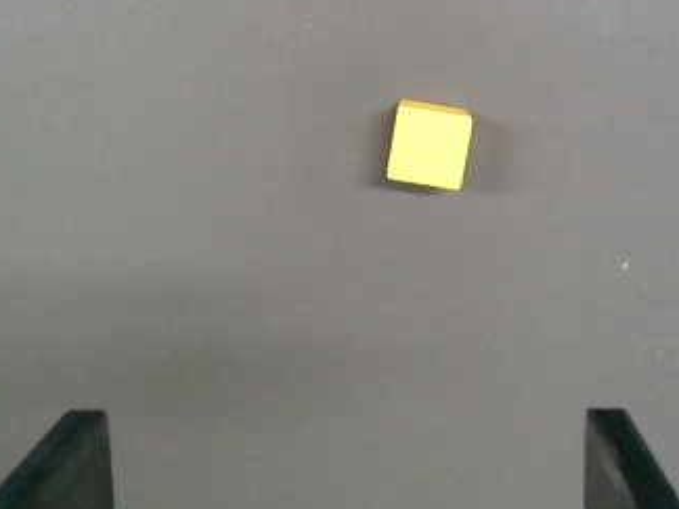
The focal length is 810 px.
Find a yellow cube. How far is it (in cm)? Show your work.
Position in the image: (432, 137)
Endpoints: (423, 185), (437, 105)
Size in pixels = sqrt((437 - 423)^2 + (185 - 105)^2) = 81 px
True size: about 5.4 cm
Depth = focal length * true size / size in pixels = 810 * 5.4 / 81 = 54.0 cm
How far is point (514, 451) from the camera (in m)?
0.612
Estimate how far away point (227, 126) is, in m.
0.589
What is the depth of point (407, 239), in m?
0.596
